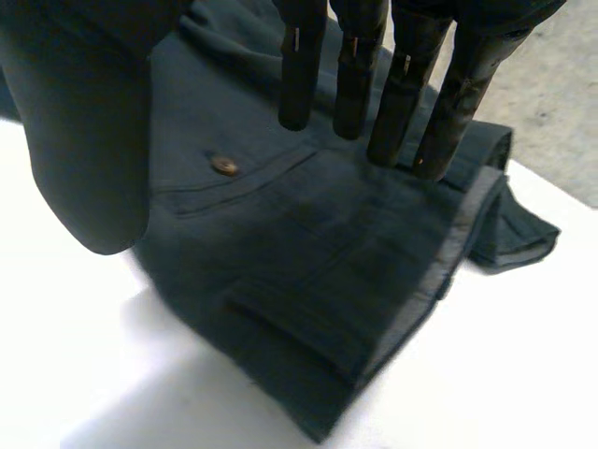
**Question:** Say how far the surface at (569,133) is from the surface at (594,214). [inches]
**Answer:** 5.0

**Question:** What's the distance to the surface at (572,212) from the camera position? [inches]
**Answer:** 20.1

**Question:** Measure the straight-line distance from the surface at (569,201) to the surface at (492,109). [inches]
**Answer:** 7.4

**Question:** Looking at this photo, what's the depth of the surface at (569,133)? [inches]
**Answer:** 21.7

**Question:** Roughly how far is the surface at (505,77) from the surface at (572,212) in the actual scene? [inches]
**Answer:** 9.4

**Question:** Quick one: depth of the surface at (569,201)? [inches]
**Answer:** 21.5

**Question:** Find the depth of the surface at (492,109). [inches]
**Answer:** 24.0

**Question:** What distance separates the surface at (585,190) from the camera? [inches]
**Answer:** 21.9

